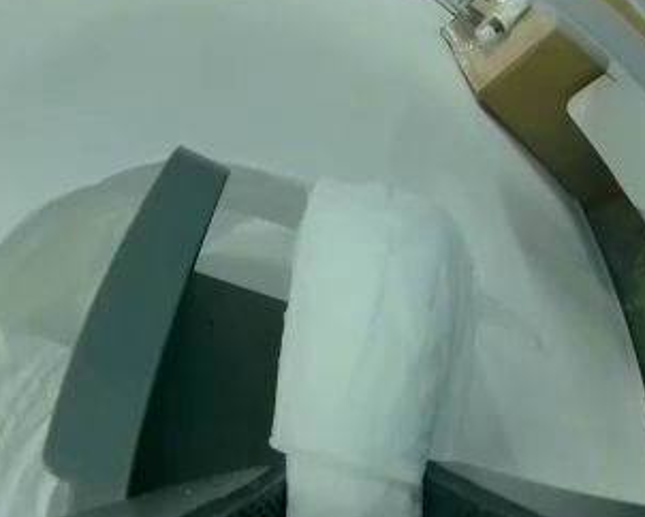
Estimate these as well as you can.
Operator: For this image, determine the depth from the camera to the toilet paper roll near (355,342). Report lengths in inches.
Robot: About 3in
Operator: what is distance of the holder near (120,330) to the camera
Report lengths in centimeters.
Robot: About 8cm
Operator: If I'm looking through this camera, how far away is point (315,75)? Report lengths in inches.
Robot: About 15in
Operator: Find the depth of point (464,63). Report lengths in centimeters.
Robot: About 80cm
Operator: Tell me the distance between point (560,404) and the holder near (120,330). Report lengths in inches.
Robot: About 19in
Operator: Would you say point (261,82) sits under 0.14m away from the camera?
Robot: No
